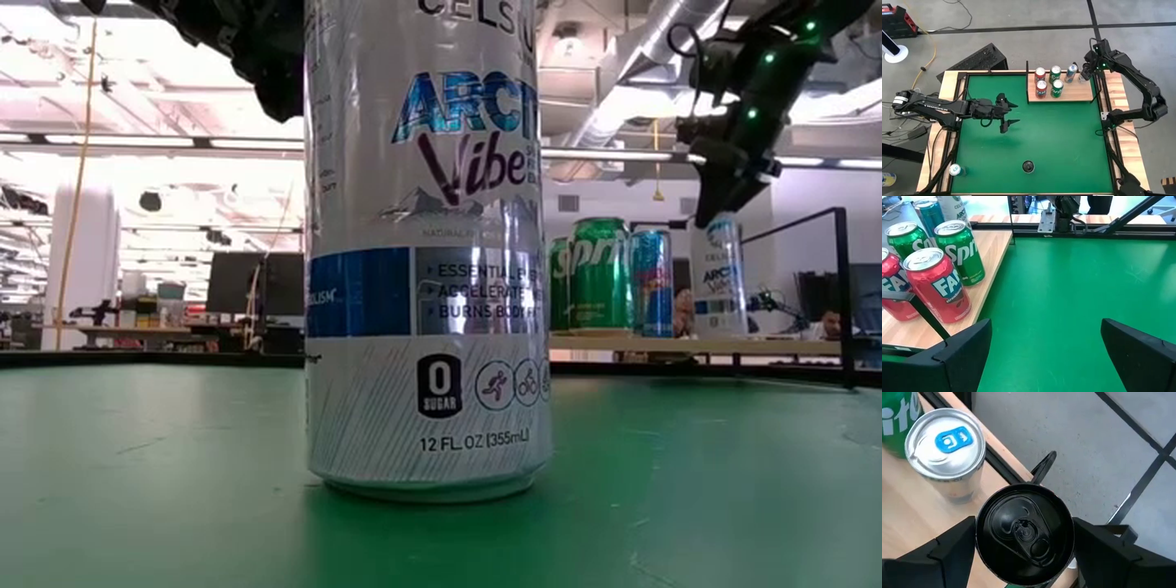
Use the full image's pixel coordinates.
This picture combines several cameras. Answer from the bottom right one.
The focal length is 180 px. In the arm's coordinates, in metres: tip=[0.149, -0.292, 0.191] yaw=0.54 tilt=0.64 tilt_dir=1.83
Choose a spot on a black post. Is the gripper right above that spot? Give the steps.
Black post: pixel (1044, 465)
Going straight down, the gripper lands at: (1024, 524)
Offset right in the picture ≈ 0.080 m
Offset up in the picture ≈ 0.106 m
Picture right, in the arm's axes = (cos(yaw), sin(yaw)) = (cos(0.54), sin(0.54)) = (0.858, 0.514)
Picture up, in the arm's axes = (-sin(yaw), cos(yaw)) = (-0.514, 0.858)
Move = offset right × picture right + offset up × picture up = 0.080 × (0.858, 0.514) + 0.106 × (-0.514, 0.858) = (0.014, 0.132) m
New position = tip + move = (0.149, -0.292) + (0.014, 0.132) = (0.163, -0.160) m
Length of the move = √(0.014² + 0.132²) = 0.133 m
Lined up (within 0.02 m)? 0.133 ≥ 0.02, so no
